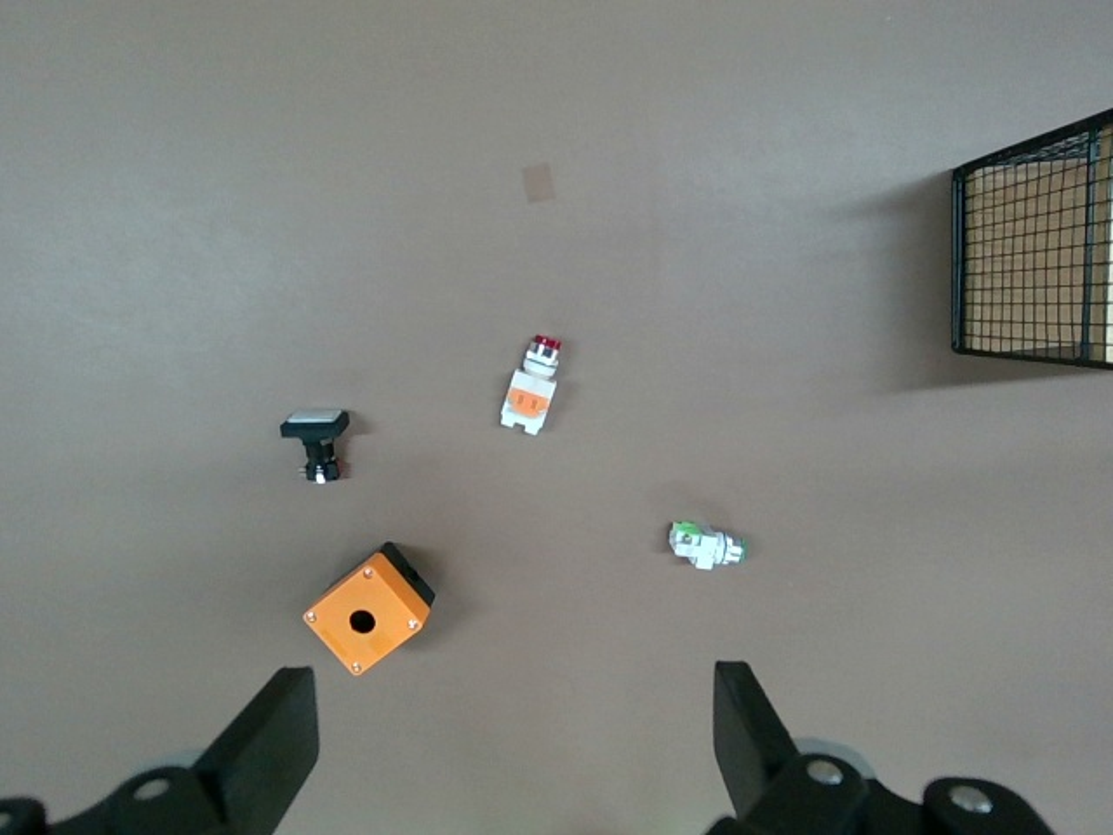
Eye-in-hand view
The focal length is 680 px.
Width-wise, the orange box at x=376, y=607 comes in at 9.5 cm.
